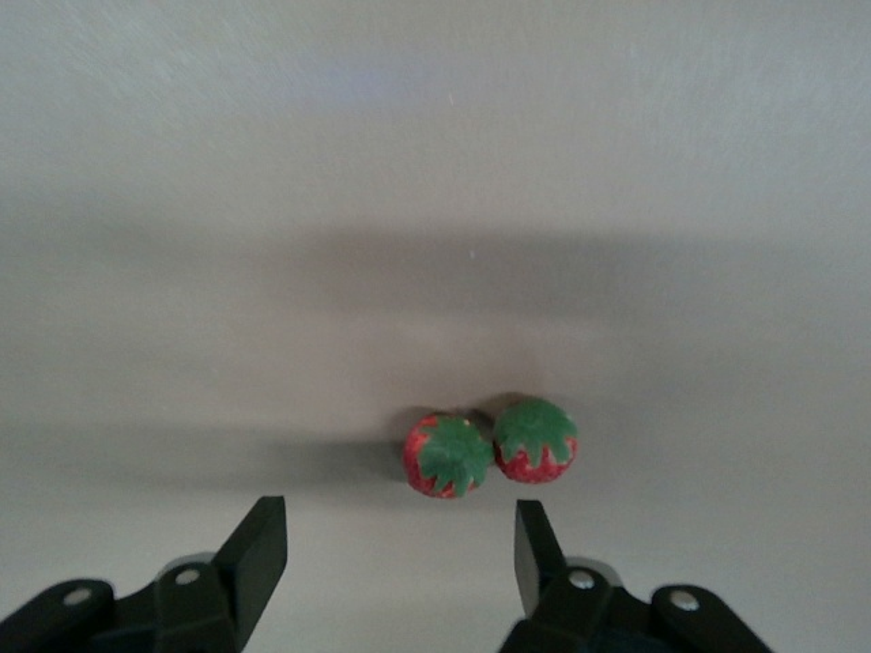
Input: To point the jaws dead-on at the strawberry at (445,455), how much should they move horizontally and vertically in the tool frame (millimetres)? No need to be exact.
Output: 13 mm right; 14 mm up
